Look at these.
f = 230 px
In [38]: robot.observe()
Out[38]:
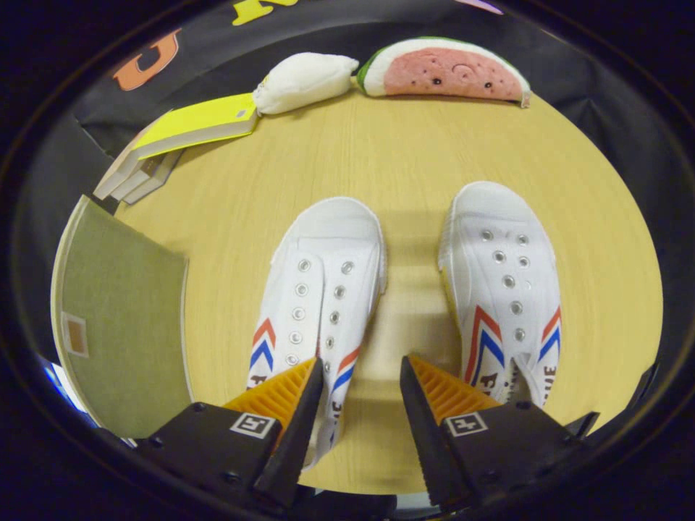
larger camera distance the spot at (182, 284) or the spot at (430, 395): The spot at (182, 284)
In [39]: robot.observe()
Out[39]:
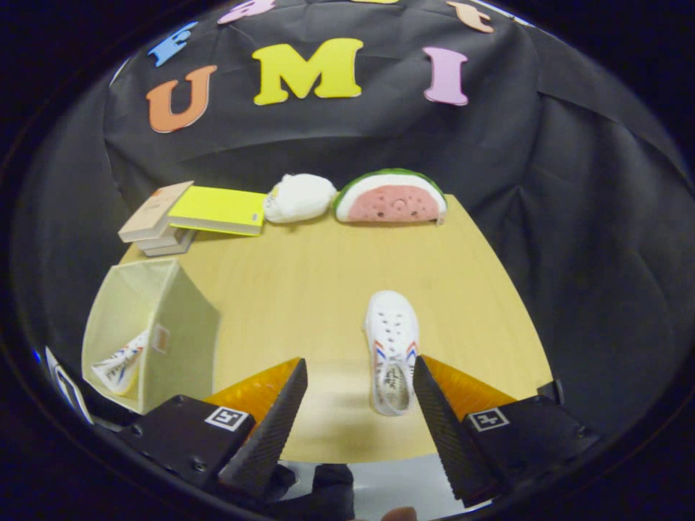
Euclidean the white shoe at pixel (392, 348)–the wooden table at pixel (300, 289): 21.8 centimetres
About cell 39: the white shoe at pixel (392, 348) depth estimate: 28.9 centimetres
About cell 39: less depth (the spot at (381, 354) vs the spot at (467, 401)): The spot at (467, 401)
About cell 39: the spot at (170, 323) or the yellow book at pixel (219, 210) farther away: The yellow book at pixel (219, 210)
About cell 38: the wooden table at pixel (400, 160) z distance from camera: 20.6 centimetres
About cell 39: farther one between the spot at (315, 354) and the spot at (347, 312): The spot at (347, 312)
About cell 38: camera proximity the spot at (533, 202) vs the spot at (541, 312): The spot at (541, 312)
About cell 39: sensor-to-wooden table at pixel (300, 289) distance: 43.1 centimetres
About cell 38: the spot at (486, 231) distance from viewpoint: 13.1 centimetres
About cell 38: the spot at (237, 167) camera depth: 29.1 centimetres
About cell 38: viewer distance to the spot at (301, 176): 23.7 centimetres
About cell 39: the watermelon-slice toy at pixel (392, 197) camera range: 49.1 centimetres
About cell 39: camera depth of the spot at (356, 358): 31.6 centimetres
